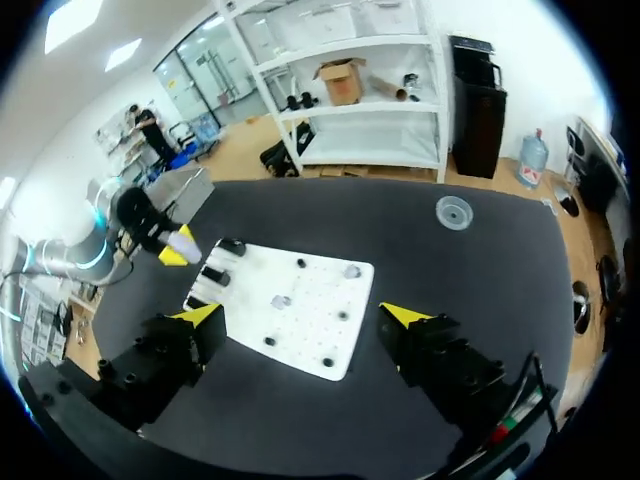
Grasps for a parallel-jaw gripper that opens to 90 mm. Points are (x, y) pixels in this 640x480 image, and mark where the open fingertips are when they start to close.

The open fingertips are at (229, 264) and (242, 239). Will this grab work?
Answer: Yes

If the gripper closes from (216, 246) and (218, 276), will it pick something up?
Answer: No

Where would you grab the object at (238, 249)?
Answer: [[232, 236], [237, 266]]

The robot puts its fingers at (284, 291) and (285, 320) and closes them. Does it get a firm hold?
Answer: Yes

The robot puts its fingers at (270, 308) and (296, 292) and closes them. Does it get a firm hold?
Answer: Yes

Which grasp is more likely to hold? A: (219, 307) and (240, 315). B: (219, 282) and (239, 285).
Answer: B

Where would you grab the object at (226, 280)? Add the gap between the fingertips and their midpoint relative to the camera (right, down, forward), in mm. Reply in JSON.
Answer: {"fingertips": [[218, 298], [240, 267]], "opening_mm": 65, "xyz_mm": [-127, 80, 321]}

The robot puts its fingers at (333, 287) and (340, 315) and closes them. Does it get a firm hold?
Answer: No

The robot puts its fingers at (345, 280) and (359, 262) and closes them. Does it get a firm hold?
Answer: No

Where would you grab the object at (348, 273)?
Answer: [[350, 261], [355, 282]]

